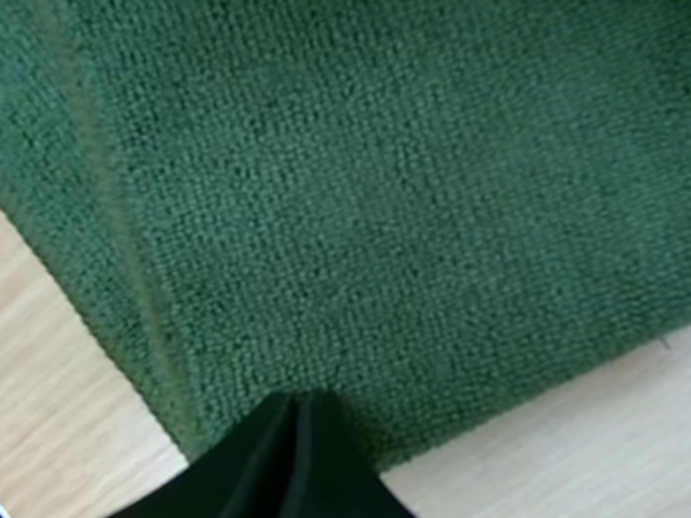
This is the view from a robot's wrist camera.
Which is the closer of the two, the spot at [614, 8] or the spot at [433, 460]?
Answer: The closer one is the spot at [614, 8].
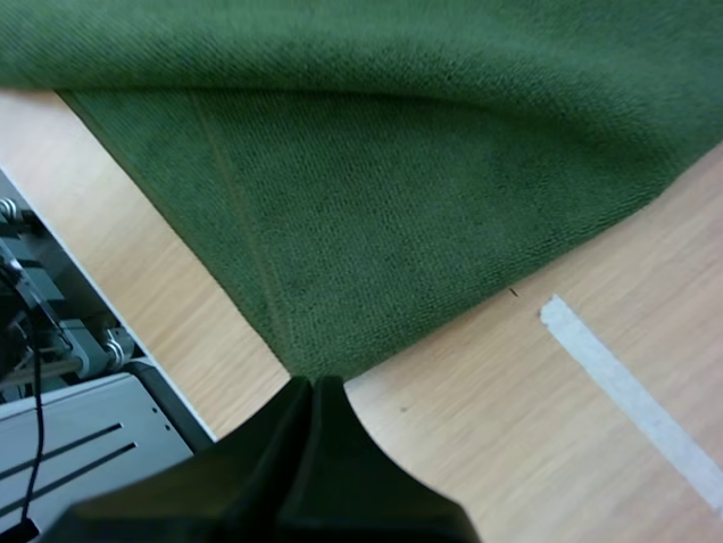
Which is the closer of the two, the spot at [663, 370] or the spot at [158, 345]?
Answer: The closer one is the spot at [663, 370].
